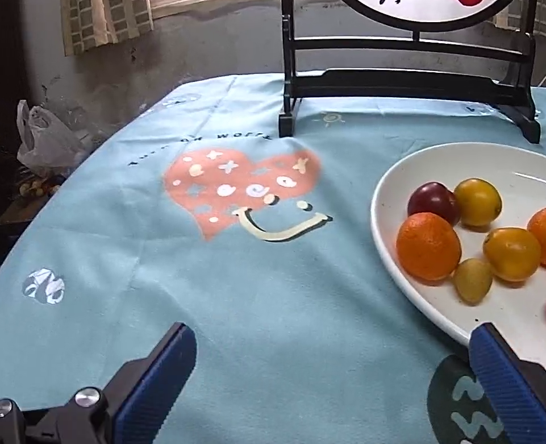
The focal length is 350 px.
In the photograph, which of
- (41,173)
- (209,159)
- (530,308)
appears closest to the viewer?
(530,308)

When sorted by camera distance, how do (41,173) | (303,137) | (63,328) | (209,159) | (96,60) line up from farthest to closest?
1. (96,60)
2. (41,173)
3. (303,137)
4. (209,159)
5. (63,328)

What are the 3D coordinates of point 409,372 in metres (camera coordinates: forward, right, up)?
(0.171, 0.073, -0.085)

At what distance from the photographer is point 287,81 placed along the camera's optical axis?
425 millimetres

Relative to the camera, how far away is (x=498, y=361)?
0.260ft

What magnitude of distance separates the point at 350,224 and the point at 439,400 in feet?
0.508

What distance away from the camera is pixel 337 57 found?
0.982 m

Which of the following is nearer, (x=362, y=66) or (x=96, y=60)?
(x=362, y=66)

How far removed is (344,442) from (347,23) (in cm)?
106.7

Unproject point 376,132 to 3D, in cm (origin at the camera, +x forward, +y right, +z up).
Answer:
(38.9, 11.9, 10.7)

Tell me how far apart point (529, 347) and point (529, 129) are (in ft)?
1.174

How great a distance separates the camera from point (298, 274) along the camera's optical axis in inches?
9.34

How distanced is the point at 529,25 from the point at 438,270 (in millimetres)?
419

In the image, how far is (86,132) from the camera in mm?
1137

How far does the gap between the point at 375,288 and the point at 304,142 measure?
21.1cm

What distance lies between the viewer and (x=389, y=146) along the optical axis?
358 millimetres

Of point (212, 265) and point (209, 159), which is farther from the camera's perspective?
point (209, 159)

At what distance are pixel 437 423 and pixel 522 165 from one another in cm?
26.9

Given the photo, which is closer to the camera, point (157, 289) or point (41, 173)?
point (157, 289)

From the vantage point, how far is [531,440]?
0.173ft

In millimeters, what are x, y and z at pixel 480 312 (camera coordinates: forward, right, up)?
(183, 127, -57)

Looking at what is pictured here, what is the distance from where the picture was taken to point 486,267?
184 mm

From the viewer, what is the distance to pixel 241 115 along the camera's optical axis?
0.483 meters
